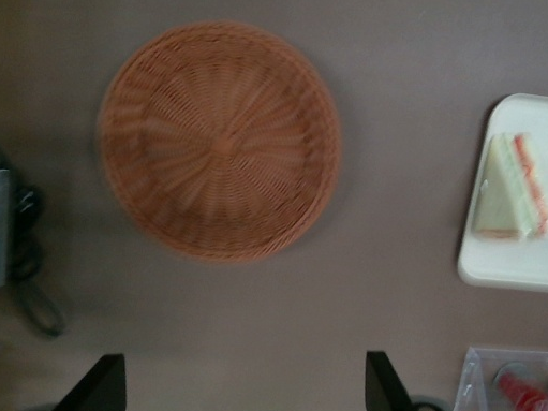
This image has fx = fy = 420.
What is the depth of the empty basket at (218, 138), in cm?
50.4
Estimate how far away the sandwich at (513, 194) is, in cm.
58.8
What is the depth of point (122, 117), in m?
0.511
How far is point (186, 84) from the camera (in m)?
0.525
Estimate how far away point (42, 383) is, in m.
0.642
